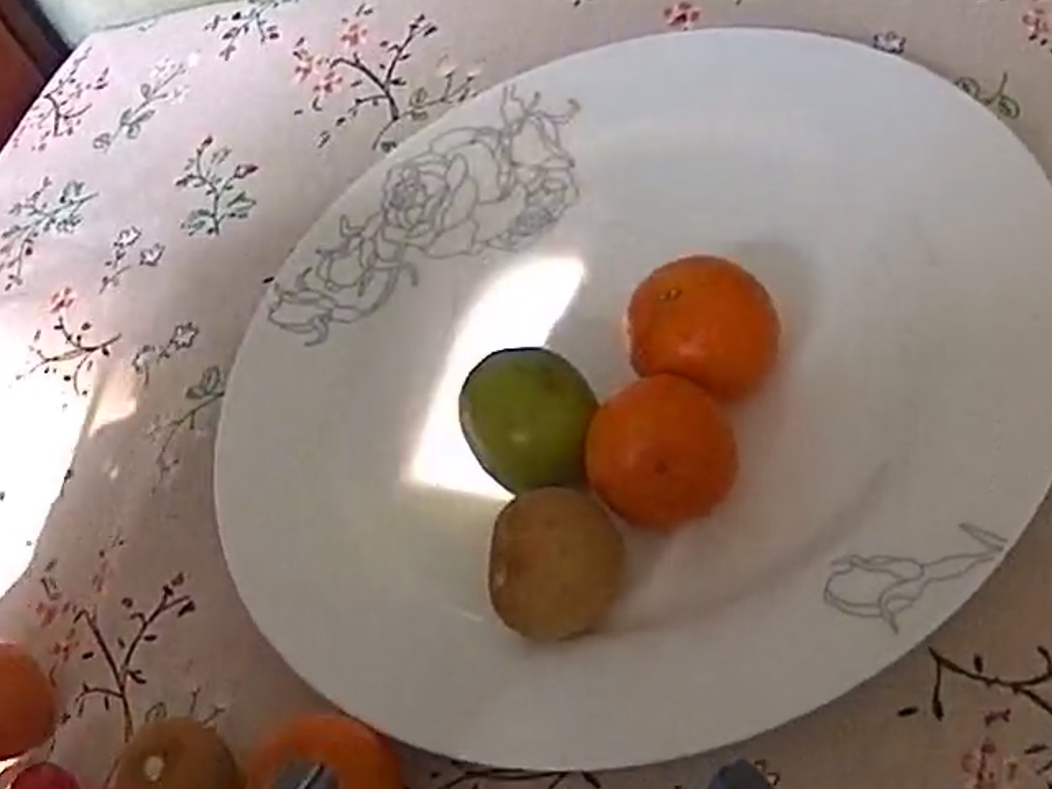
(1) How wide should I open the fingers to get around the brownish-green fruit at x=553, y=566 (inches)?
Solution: Somewhere near 1.0 inches.
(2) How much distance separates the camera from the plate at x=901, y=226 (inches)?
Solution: Maybe 10.5 inches.
